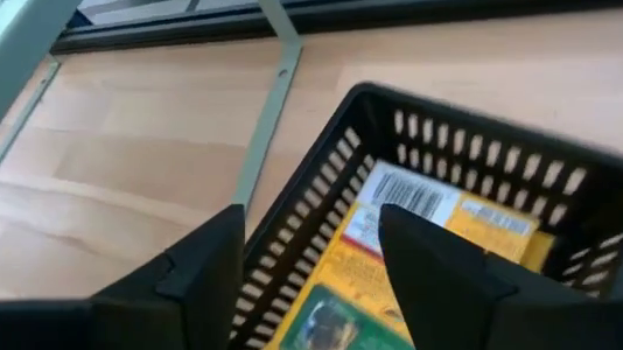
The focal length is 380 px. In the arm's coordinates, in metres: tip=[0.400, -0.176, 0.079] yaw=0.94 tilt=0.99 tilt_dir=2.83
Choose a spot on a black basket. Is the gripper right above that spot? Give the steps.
Black basket: at (583, 188)
Going straight down, the gripper lands at: (374, 276)
Error right in the picture ≈ 0.080 m
Error up in the picture ≈ 0.018 m
Picture right, in the arm's axes = (cos(yaw), sin(yaw)) = (cos(0.94), sin(0.94)) = (0.590, 0.808)
Picture up, in the arm's axes = (-sin(yaw), cos(yaw)) = (-0.808, 0.590)
Move = error right * picture right + error up * picture up = 0.080 * (0.590, 0.808) + 0.018 * (-0.808, 0.590) = (0.033, 0.075) m
New position = tip + move = (0.400, -0.176) + (0.033, 0.075) = (0.433, -0.101) m
Length of the move = sqrt(0.033^2 + 0.075^2) = 0.082 m
Lined up (within 0.02 m)? 0.082 >= 0.02, so no
